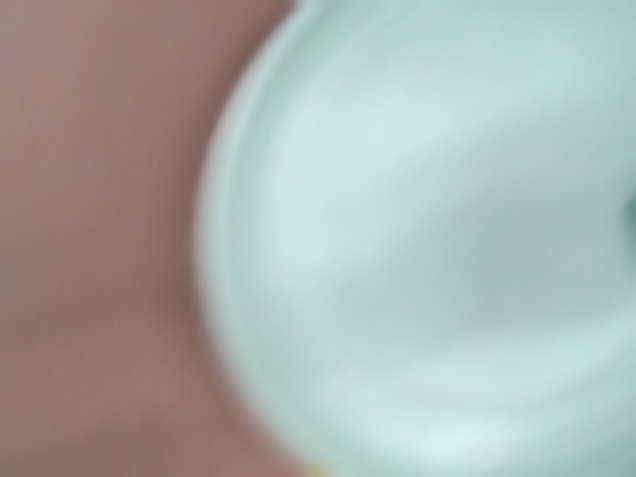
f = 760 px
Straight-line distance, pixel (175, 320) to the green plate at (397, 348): 74 millimetres.
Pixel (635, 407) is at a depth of 264 millimetres.
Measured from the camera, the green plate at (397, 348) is 256 millimetres away.
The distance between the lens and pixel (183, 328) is 253 millimetres.
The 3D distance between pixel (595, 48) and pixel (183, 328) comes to 158 millimetres.
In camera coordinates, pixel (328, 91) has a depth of 224 millimetres.
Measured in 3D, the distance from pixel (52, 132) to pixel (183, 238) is 49 millimetres.
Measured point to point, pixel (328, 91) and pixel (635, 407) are 157 millimetres apart.
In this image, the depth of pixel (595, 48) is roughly 225 millimetres.
